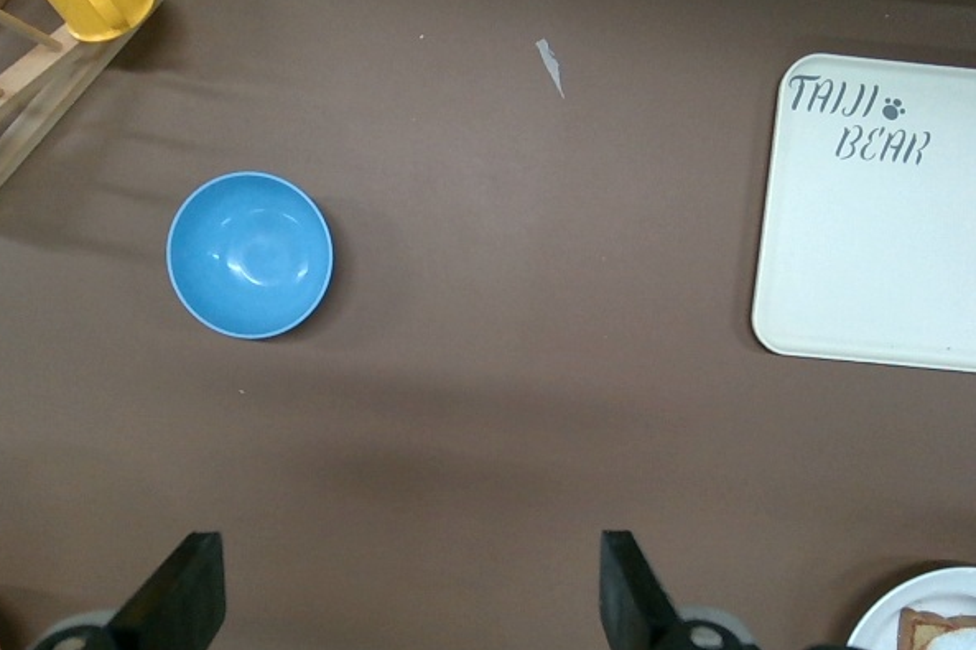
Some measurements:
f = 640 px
How should I move — left/right, up/down — so the gripper aims at the blue bowl @ (249, 242)? Round it. Tell me briefly.
Jog 17 centimeters left and 8 centimeters up.
